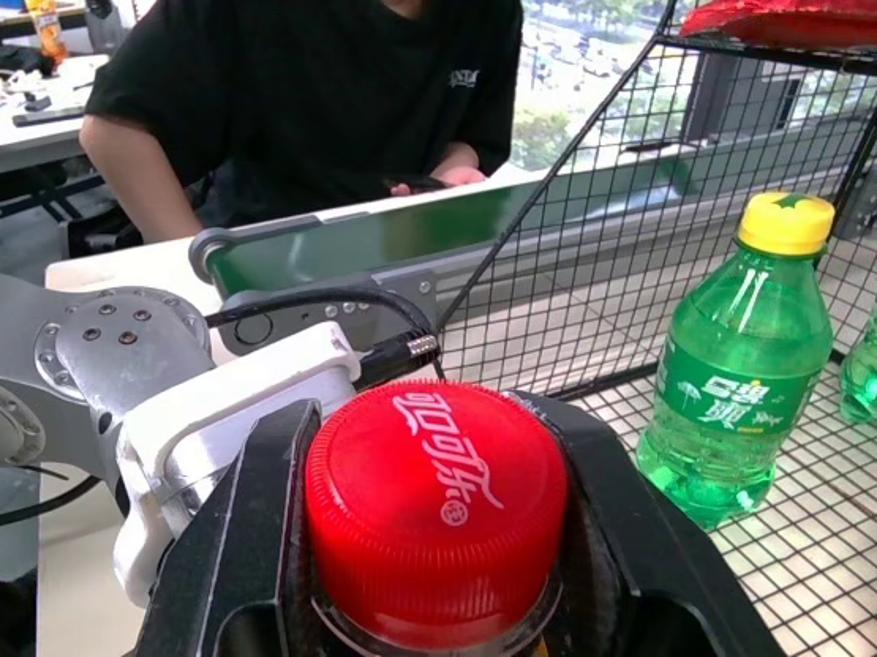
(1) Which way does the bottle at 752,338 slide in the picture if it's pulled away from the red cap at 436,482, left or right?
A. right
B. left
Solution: A
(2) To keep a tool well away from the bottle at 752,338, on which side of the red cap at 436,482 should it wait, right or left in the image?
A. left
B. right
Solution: A
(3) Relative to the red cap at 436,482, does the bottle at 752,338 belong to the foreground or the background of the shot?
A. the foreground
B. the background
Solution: B
